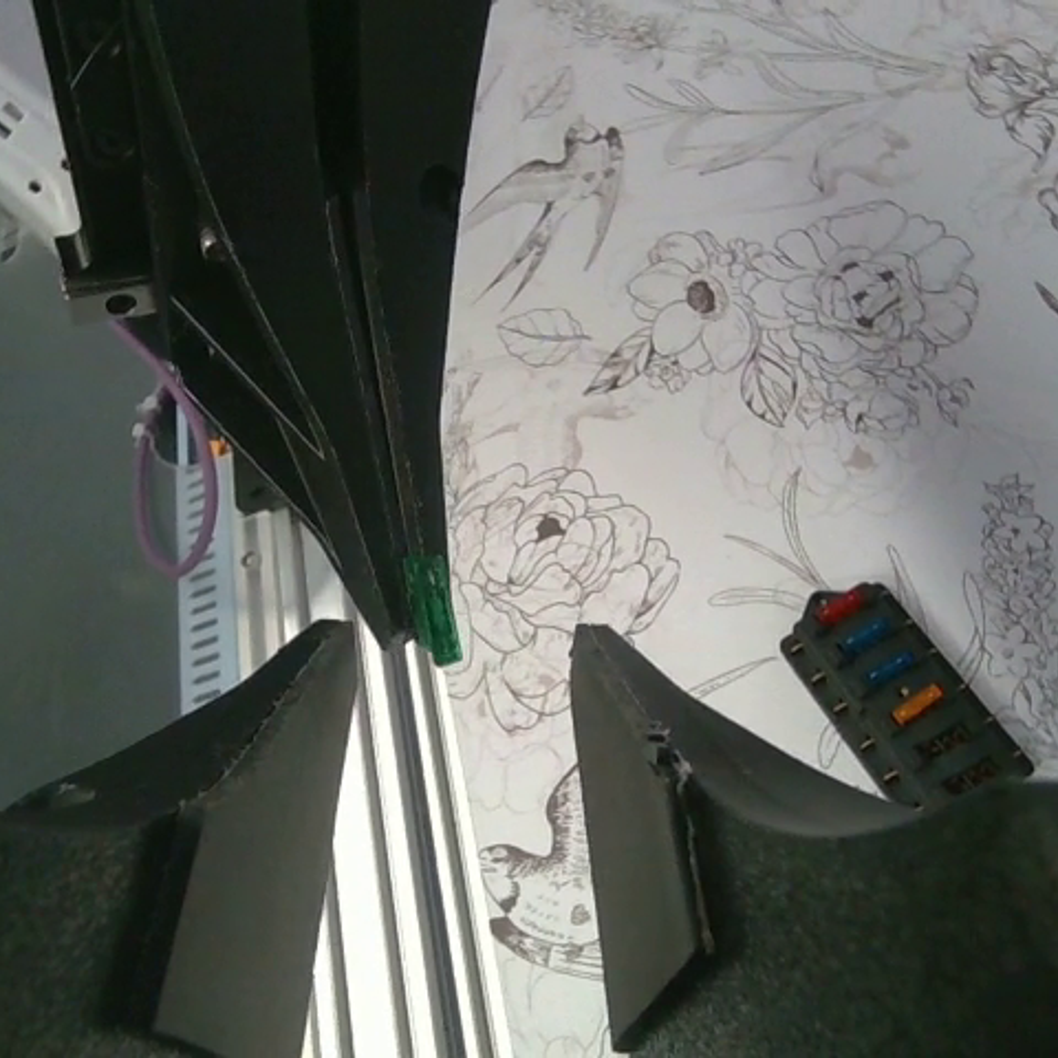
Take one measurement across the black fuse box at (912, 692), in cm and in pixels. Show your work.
Physical span ≈ 5.2 cm
Endpoints: (849, 746), (948, 662)
Apparent span = √((948 − 849)² + (746 − 662)²) = 130 px
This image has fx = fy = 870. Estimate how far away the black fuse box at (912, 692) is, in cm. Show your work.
Depth = focal length × physical span / apparent span = 870 × 5.2 / 130 = 34.8 cm
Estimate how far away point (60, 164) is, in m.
0.40
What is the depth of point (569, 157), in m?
0.55
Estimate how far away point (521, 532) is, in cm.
46.1
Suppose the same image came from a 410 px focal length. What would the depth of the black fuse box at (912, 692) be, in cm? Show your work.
Depth = focal length × physical span / apparent span = 410 × 5.2 / 130 = 16.4 cm
